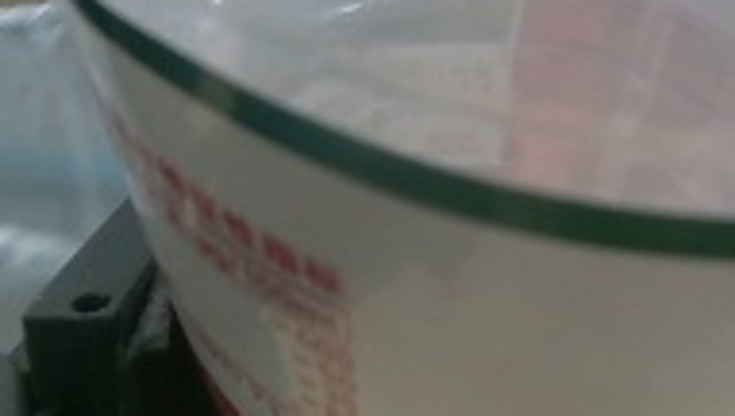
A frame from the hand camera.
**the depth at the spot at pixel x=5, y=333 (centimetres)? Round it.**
Roughly 18 cm.

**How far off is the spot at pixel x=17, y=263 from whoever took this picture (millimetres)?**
Roughly 179 mm.

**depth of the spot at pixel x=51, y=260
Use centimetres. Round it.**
Roughly 18 cm.

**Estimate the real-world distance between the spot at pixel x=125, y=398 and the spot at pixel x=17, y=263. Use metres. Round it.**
Roughly 0.12 m.

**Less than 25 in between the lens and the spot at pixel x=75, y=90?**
Yes.

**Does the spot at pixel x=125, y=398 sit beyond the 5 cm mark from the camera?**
Yes.

